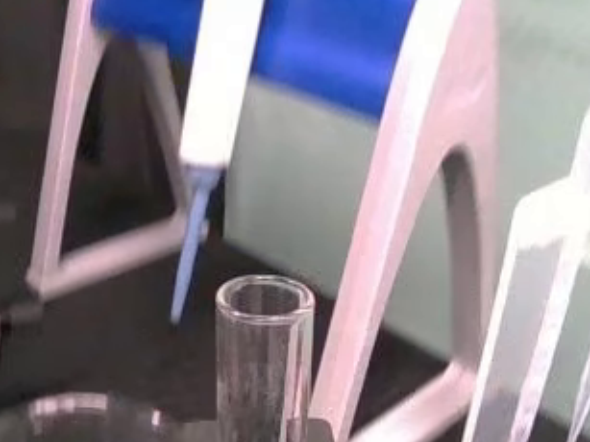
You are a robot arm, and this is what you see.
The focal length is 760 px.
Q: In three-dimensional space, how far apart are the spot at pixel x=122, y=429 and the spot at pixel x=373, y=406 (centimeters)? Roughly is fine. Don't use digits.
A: Twenty-four centimetres
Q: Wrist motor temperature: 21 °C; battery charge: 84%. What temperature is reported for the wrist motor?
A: The wrist motor temperature is reported as 21 °C.
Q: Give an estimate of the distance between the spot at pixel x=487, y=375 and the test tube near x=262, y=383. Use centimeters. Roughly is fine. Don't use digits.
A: Twenty-five centimetres
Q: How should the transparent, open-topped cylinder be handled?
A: Gently, and kept upright.
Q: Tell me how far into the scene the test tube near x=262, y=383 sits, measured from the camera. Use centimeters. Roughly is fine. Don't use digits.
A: Fourteen centimetres
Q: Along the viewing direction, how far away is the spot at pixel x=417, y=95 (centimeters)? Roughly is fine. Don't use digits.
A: Thirty-three centimetres
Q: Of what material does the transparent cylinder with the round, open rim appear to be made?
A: Clear glass.
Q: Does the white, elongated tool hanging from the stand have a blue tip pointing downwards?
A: Yes, it does.
